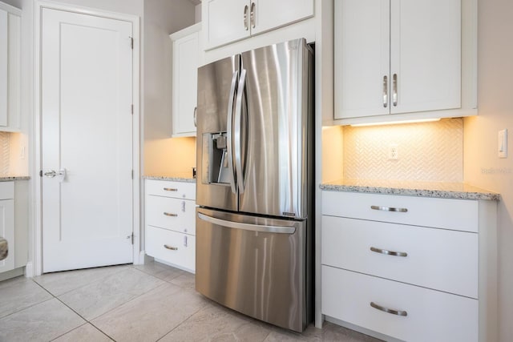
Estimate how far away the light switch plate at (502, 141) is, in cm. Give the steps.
Edge pixels: (502, 129), (502, 158)
Real size ≈ 12.4 cm
Size in pixels = 158 - 129 = 29 px
Focal length ≈ 250 px
Distance = focal length × real size / size in pixels = 250 × 12.4 / 29 = 106.9 cm
